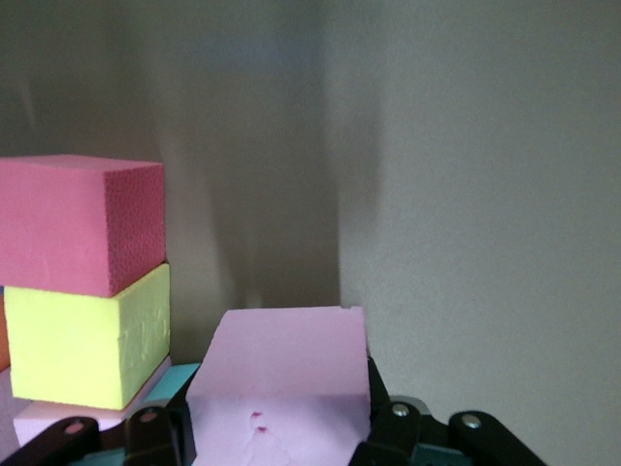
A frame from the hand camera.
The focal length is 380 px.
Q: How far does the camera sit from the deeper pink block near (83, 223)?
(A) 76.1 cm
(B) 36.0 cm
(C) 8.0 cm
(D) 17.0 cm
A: (D)
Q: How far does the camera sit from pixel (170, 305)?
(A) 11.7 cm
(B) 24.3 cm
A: (B)
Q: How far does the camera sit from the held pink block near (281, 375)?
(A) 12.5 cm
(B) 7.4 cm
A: (A)
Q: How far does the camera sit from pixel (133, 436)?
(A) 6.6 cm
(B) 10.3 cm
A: (B)
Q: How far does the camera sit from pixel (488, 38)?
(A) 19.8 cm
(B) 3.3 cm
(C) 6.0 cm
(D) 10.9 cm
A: (A)
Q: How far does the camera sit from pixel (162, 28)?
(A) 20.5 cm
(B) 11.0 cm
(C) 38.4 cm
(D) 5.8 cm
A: (A)
